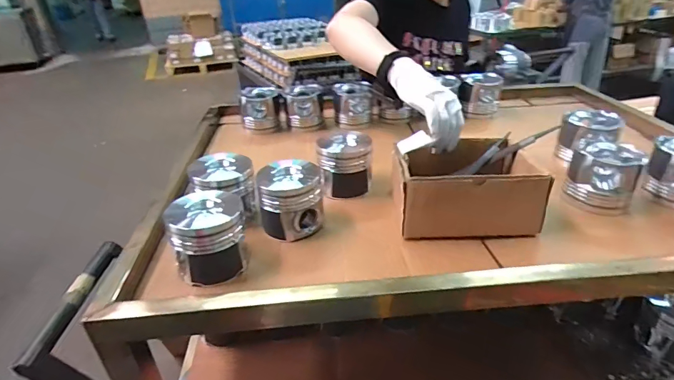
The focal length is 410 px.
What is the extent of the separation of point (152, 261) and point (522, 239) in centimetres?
51.6

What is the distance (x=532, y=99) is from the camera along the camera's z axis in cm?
108.5

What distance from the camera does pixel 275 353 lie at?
26.82 inches

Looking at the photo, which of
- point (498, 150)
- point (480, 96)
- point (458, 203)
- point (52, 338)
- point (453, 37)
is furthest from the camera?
point (453, 37)

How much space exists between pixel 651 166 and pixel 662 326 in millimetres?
249

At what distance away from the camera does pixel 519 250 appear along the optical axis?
56.5 cm

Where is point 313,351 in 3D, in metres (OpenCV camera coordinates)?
(-0.038, 0.268, 0.680)

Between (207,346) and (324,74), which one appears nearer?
(207,346)

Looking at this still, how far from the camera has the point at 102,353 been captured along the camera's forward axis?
0.472m

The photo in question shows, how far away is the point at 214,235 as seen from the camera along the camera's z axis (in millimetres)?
508

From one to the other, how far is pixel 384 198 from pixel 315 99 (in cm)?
36.6

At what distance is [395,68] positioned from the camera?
70.6 centimetres

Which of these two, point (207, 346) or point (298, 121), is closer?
point (207, 346)

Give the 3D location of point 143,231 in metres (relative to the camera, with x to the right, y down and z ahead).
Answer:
(-0.273, 0.059, 0.578)

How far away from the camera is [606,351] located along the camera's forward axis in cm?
66.5

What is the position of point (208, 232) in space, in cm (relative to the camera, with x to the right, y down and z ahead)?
(-15.8, 5.2, 50.4)

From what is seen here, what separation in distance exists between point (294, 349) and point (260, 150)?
47.4 centimetres

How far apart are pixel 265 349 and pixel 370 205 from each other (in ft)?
0.981

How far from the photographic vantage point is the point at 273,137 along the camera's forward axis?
0.987 metres

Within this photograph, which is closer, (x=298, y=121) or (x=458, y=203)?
(x=458, y=203)

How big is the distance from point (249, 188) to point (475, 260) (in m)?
0.349

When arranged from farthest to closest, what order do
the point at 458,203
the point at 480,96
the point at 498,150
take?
the point at 480,96, the point at 498,150, the point at 458,203

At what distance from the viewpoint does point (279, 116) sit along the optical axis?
980mm
